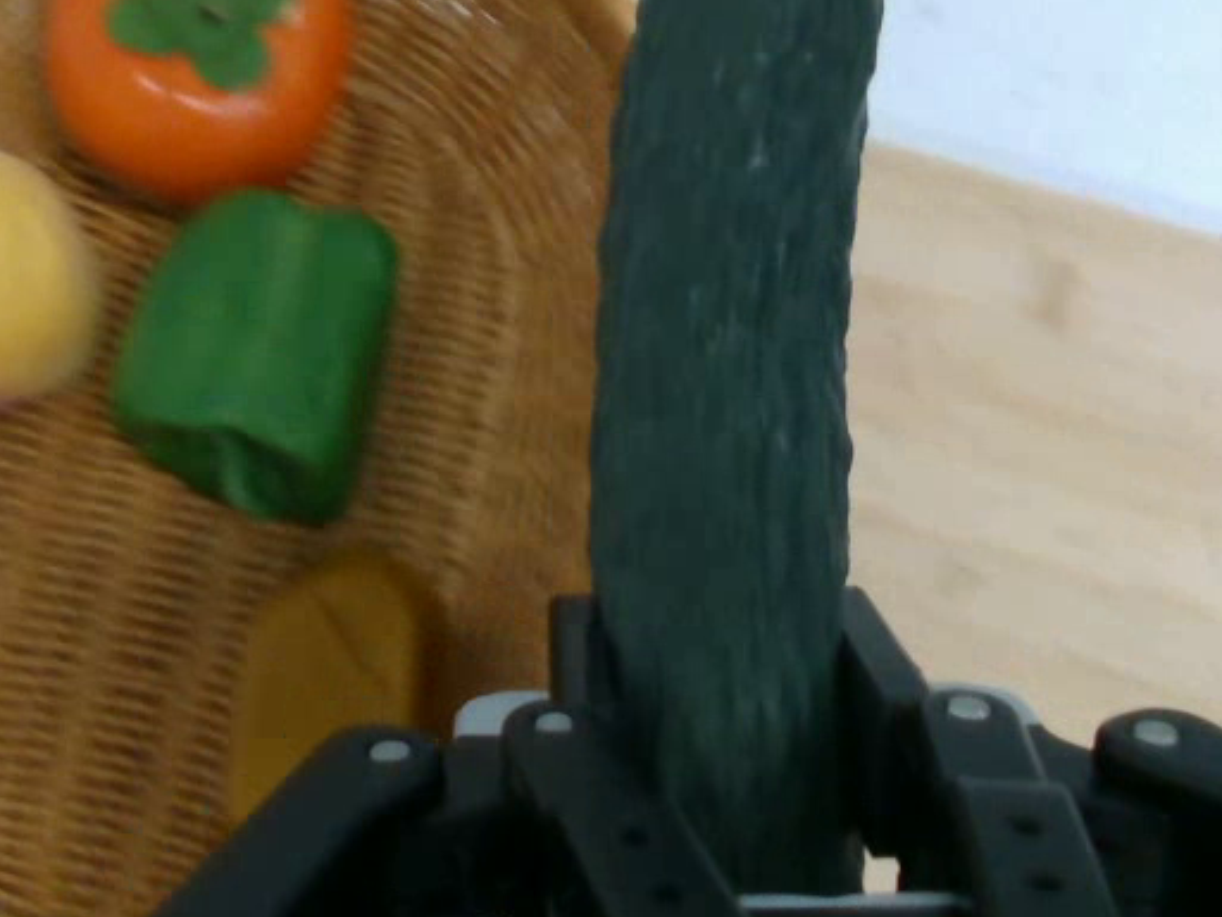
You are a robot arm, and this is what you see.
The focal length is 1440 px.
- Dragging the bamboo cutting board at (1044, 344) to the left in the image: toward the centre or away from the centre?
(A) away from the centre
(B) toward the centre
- (B) toward the centre
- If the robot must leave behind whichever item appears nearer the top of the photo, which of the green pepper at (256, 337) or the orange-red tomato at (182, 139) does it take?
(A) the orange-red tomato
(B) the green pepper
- (B) the green pepper
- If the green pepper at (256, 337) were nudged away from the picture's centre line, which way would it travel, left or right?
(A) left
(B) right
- (A) left
